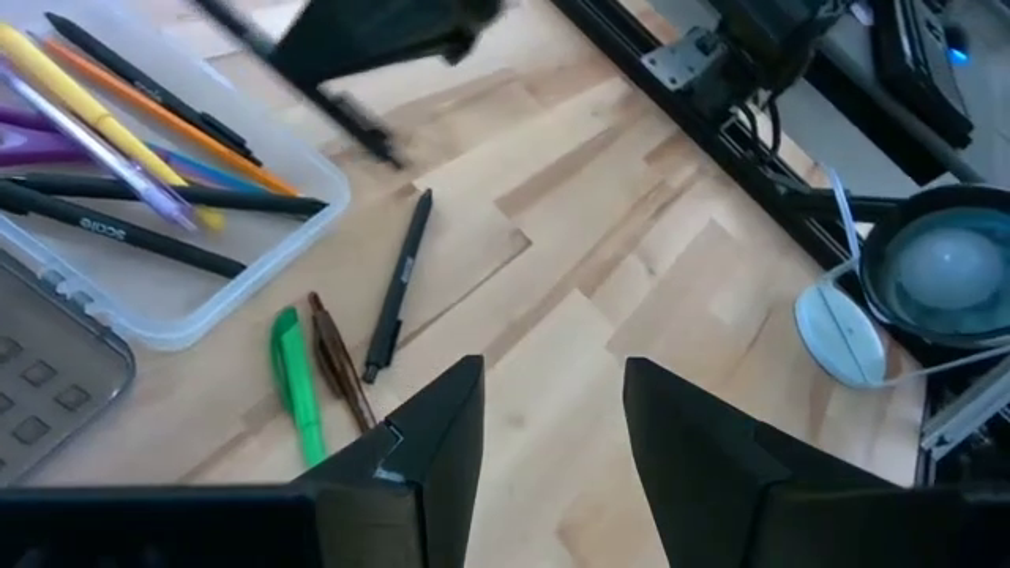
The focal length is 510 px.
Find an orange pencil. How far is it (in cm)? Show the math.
Position in the image: (65, 54)
Opposite edges: (43, 41), (291, 195)
Span in the image = √((291 - 43)² + (195 - 41)²) = 292 px
Real span ≈ 15.8 cm
Depth = focal length · real span / span in the image = 510 · 15.8 / 292 = 27.6 cm
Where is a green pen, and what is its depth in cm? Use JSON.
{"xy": [289, 354], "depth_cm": 25.6}
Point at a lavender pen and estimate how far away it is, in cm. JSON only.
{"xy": [155, 194], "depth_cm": 24.3}
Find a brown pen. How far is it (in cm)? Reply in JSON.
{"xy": [338, 369], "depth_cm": 26.8}
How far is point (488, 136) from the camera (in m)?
0.413
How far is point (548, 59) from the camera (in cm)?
50.6
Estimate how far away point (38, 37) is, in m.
0.286
